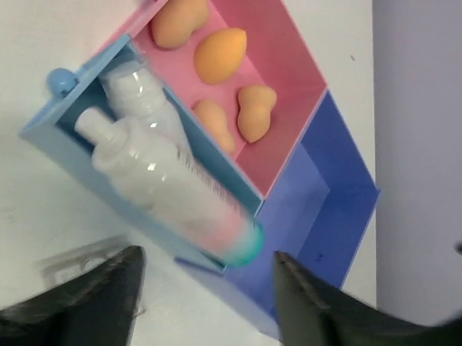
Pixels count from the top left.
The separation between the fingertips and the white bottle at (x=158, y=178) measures 0.06 meters.
